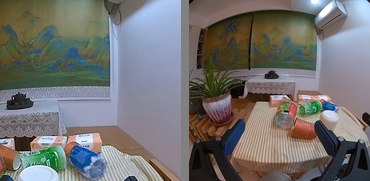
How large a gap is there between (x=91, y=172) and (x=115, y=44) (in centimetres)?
178.9

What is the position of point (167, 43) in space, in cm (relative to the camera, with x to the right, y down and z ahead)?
(53.5, -35.7, 104.1)

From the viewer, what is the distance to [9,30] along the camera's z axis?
1664 millimetres

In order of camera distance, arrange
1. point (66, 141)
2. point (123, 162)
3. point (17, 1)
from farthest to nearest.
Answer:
point (17, 1) > point (66, 141) > point (123, 162)

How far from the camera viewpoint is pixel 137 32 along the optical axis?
4.777 ft

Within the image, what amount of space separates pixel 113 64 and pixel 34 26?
100.8 cm

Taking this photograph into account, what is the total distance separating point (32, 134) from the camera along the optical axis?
3.644ft

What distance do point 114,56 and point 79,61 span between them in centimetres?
42.5

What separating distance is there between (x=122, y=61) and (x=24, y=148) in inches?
53.56

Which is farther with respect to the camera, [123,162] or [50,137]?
[50,137]

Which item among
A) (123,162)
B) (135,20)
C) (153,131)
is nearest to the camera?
(123,162)

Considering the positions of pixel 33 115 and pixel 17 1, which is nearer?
pixel 33 115

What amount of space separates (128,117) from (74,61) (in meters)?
0.849

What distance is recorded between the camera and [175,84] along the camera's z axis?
977 millimetres

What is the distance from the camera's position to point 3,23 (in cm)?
163.7

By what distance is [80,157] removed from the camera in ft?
1.245

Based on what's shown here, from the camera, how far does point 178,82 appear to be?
94.3cm

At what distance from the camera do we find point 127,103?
1.712 metres

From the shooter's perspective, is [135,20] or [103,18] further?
[103,18]

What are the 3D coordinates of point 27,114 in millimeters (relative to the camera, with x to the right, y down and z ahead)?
(-449, 158, 1106)

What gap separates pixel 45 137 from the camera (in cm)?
53.6

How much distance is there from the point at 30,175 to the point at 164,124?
3.500 feet

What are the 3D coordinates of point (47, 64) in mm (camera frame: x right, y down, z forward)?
(-472, -298, 1792)
